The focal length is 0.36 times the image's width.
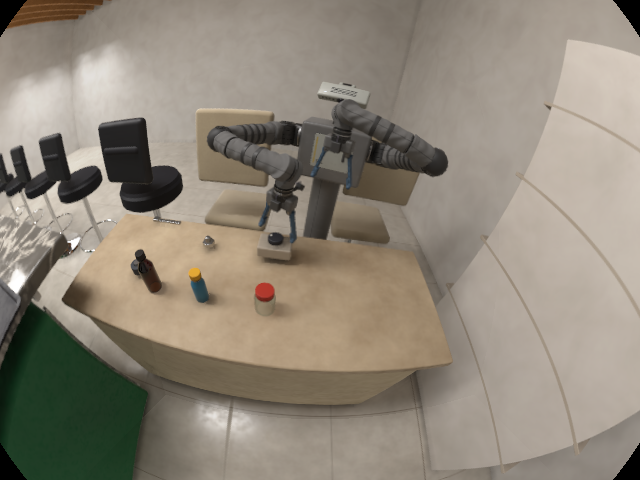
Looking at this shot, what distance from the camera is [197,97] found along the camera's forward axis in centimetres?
351.1

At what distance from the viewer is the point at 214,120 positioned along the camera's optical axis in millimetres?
1004

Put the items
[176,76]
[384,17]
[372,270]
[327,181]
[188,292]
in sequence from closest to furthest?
[188,292] → [372,270] → [327,181] → [384,17] → [176,76]

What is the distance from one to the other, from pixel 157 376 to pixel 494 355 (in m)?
1.93

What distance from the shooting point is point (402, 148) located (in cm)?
63.5

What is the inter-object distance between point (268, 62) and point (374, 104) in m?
2.16

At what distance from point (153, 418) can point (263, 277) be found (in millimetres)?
1222

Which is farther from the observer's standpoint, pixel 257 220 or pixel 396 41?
pixel 396 41

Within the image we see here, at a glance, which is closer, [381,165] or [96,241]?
[381,165]

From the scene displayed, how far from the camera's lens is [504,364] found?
0.69 meters

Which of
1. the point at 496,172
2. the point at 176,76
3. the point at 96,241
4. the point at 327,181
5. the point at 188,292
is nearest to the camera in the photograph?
the point at 188,292

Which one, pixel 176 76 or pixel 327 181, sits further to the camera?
pixel 176 76

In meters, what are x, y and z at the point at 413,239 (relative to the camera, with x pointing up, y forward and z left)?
(0.006, 2.704, -1.173)

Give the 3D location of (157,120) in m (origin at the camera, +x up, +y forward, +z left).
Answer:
(2.654, 3.679, 3.609)

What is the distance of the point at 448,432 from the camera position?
84.3 cm

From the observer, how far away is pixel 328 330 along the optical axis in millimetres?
693

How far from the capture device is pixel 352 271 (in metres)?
0.92

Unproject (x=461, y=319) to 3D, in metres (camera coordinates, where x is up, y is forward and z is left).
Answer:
(-0.456, 1.080, -0.811)

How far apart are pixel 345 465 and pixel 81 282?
5.294ft

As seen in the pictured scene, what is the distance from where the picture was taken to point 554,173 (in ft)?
1.83

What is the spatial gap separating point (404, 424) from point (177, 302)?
4.907ft

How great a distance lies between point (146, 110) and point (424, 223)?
5.88 metres

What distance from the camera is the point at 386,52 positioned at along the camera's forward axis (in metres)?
3.07
